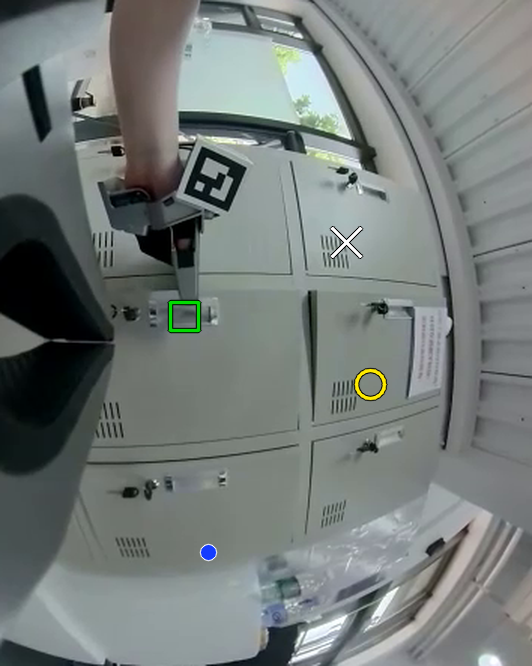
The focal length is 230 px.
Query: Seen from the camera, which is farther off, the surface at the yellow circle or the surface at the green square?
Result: The surface at the yellow circle lies farther out.
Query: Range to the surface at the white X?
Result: About 46.9 cm.
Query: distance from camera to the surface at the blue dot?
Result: It's 35.0 cm away.
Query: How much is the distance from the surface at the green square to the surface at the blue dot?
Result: Approximately 49.0 cm.
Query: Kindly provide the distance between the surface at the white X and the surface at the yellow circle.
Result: Close to 30.1 cm.
